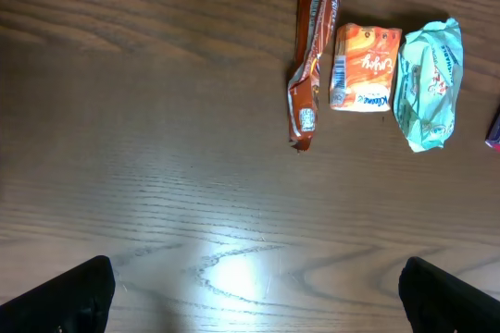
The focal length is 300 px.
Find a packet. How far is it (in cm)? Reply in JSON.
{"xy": [368, 44], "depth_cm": 25.7}
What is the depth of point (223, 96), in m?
0.282
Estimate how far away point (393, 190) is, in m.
0.328
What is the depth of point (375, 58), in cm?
25.9
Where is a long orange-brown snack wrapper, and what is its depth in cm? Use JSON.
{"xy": [316, 13], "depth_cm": 24.6}
